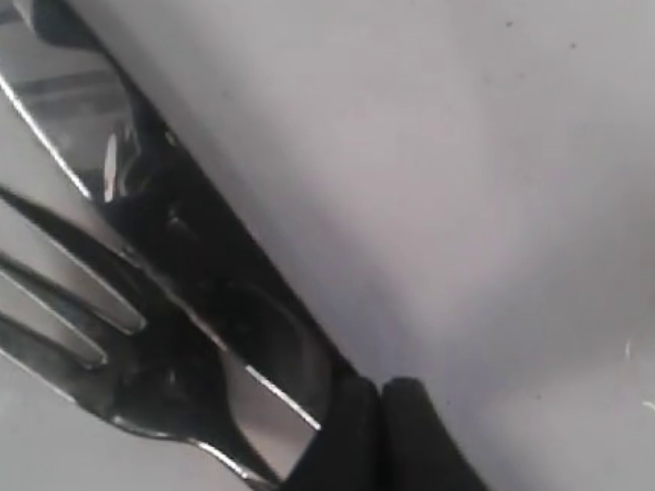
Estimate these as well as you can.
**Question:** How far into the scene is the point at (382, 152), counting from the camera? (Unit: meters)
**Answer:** Its depth is about 0.124 m.

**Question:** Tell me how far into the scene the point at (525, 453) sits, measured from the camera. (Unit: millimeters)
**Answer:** 143 mm.

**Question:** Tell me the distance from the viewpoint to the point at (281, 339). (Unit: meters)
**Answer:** Estimated at 0.123 m.

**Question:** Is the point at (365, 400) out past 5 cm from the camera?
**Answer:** yes

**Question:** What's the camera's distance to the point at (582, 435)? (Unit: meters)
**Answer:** Maybe 0.145 m.

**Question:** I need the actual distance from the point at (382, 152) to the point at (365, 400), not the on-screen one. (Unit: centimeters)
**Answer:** approx 4.2 cm

